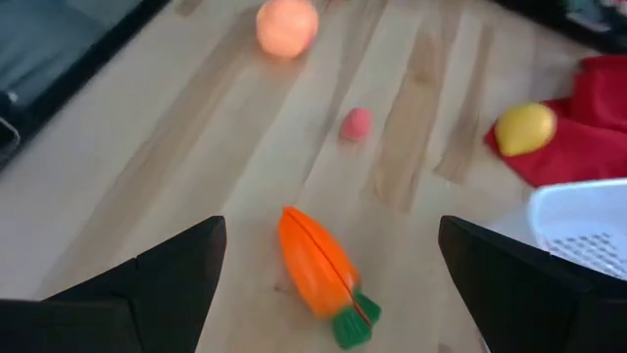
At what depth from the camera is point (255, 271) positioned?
21.5 centimetres

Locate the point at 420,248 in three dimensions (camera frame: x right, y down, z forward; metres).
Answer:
(0.084, 0.057, 0.247)

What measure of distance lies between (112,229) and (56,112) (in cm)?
10.3

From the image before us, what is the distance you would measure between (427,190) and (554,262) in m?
0.205

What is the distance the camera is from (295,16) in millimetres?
264

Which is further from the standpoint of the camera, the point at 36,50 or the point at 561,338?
the point at 36,50

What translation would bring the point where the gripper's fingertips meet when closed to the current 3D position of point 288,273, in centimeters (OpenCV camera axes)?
(-2.7, 4.9, 11.0)

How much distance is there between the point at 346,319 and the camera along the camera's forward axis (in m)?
0.186

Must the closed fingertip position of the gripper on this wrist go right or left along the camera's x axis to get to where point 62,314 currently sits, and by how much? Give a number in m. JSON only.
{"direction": "left", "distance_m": 0.046}

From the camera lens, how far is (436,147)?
290 millimetres

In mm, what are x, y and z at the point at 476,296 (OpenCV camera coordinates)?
(45, 33, 87)

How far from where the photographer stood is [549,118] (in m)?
0.278

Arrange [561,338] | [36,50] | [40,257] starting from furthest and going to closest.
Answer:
[36,50], [40,257], [561,338]

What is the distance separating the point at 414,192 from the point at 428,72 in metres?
0.141

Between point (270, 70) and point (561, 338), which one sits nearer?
point (561, 338)

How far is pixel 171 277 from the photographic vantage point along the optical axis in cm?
7.2

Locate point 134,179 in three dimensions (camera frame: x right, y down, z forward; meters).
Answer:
(-0.126, 0.003, 0.224)

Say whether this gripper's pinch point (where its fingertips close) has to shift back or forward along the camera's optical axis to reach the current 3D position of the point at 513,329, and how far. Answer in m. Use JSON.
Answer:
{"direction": "back", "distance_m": 0.035}

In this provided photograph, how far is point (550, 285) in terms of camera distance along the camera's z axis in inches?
2.51

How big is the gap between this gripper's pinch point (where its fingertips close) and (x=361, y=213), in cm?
14.3

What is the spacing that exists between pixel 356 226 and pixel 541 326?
0.178 m

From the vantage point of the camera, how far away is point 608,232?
0.924ft

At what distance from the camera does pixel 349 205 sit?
0.249 m

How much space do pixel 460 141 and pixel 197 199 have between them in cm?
23.8

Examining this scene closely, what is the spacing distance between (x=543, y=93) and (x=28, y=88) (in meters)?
0.484

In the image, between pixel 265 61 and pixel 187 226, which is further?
pixel 265 61

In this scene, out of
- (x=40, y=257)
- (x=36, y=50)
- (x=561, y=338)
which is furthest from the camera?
(x=36, y=50)
